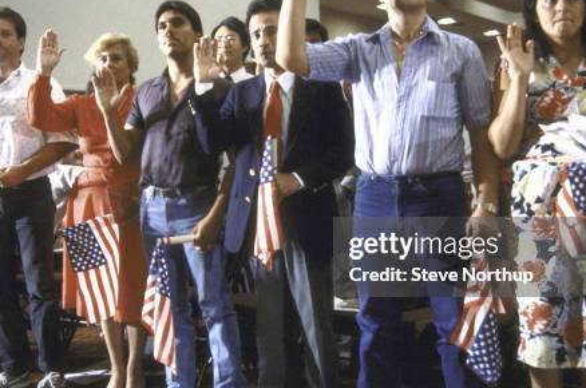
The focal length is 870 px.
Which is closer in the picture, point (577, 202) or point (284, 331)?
point (577, 202)

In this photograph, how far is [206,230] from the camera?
301 cm

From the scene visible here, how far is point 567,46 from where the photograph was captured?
2.35 meters

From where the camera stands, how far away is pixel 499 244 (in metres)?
2.42

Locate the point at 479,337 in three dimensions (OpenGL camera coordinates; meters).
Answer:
(0.50, -0.39, -2.38)

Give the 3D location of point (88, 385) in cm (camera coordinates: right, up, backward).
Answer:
(-88, -83, -375)

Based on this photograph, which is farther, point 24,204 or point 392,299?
point 24,204

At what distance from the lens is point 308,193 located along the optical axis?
2.81 metres

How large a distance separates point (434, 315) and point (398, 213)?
0.30m

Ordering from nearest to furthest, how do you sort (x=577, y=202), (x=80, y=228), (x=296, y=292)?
(x=577, y=202)
(x=296, y=292)
(x=80, y=228)

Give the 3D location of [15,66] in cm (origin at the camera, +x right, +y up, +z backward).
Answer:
(-122, 56, -375)

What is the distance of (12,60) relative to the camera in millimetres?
3726

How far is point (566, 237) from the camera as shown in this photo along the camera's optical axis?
2.28 meters

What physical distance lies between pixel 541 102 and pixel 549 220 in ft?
1.04

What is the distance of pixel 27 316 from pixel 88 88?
197cm

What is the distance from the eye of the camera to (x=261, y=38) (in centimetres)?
289

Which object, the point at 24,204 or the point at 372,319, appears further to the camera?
the point at 24,204

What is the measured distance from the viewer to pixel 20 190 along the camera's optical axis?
142 inches

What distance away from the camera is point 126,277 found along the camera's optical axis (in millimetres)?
3460

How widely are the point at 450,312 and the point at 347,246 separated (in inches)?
18.1

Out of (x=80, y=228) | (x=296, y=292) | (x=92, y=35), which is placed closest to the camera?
(x=296, y=292)

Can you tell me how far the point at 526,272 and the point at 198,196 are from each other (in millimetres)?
1277

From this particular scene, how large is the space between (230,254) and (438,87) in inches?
42.7
